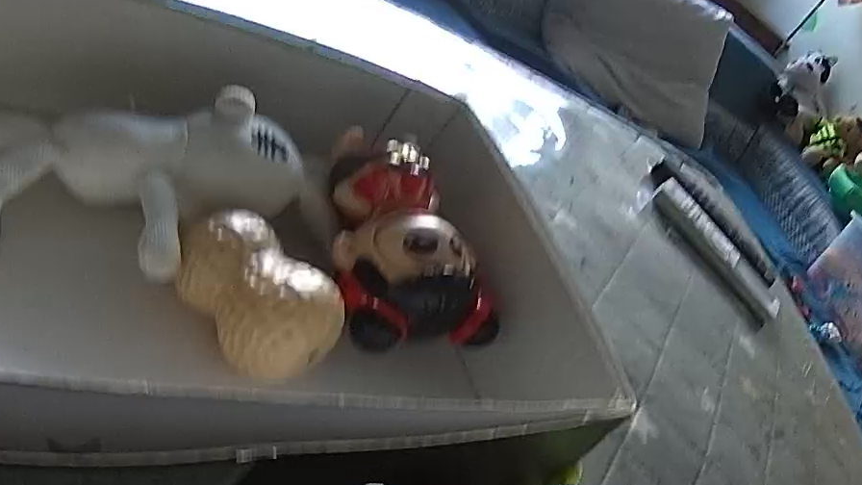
If this photo were flipped top-to-bottom, would the remote appear to the left or right of the peanut-shaped toy located at <263, 293>? right
Which horizontal direction in the image must a gripper holding the red-and-black figurine go to deliver it to the white plush toy located at <104, 164>, right or left? left
If both were identical tools, which would look larger to this wrist camera, the remote or the red-and-black figurine? the red-and-black figurine
Sliding the white plush toy located at <104, 164> straight sideways out of the frame, which way is the longer trip, left or right? right
Hooking the remote and towing it rightward across the picture would take it which way, away from the centre or toward the centre? away from the centre
